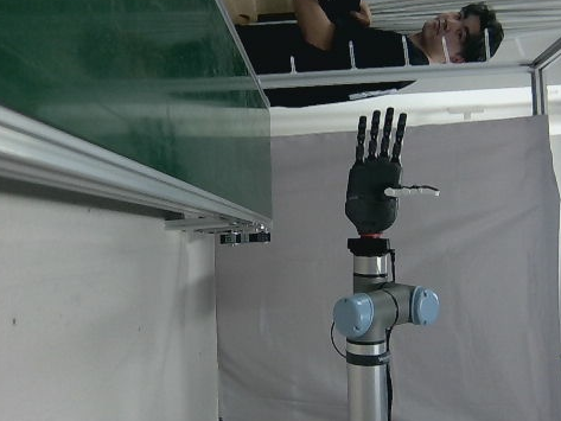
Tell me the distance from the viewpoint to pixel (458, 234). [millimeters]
1506 millimeters

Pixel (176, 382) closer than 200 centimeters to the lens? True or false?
true

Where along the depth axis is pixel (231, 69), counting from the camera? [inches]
32.0 inches

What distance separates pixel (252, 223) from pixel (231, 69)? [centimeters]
29.7 centimeters

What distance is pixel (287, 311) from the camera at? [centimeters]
154.8 centimeters

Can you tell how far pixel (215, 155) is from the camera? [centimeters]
67.5 centimeters

